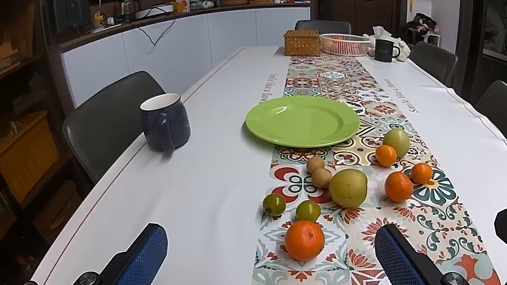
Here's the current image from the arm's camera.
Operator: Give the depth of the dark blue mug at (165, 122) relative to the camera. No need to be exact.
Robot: The dark blue mug at (165, 122) sits about 39cm away.
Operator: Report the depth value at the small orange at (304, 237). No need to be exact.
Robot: It's roughly 24cm from the lens.
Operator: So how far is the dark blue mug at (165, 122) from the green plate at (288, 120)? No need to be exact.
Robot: Looks like 24cm.
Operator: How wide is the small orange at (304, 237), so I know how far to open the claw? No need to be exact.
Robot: 4cm
